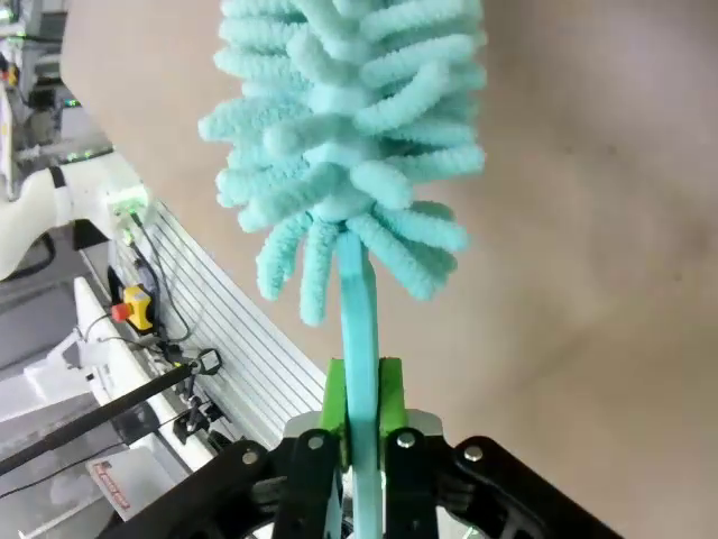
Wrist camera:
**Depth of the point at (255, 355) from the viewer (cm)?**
Approx. 67.4 centimeters.

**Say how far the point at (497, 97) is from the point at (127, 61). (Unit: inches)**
Approx. 19.4 inches.

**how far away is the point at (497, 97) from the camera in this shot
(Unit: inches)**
Approx. 8.6 inches.

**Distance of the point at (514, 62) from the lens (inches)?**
Approx. 8.1 inches.

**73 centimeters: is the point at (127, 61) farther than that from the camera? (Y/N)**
N.

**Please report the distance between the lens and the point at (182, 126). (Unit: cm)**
Approx. 39.8 centimeters.

